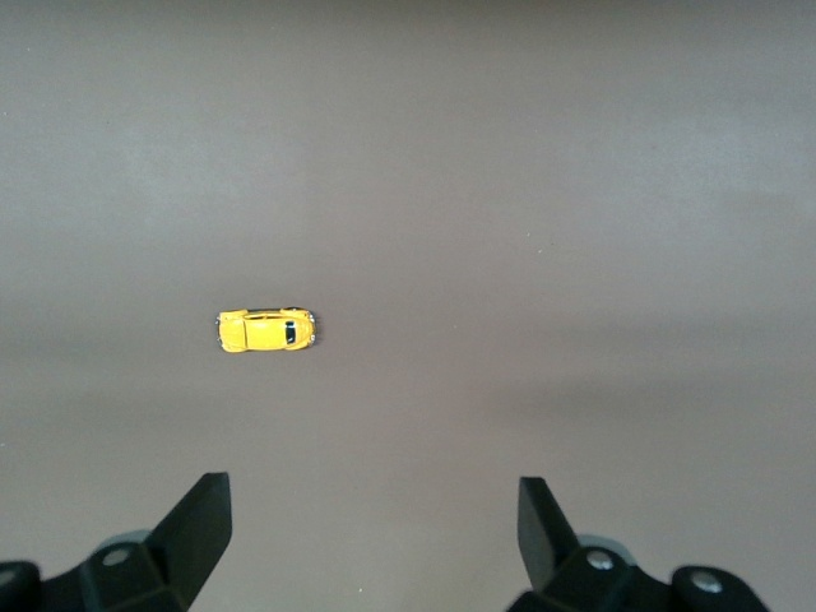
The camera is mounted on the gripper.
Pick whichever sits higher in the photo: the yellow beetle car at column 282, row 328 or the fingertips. the yellow beetle car at column 282, row 328
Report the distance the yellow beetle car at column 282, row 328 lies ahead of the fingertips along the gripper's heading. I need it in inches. 14.8 in
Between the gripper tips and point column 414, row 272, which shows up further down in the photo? the gripper tips
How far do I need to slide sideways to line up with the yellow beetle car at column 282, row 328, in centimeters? 12.6 cm to the left
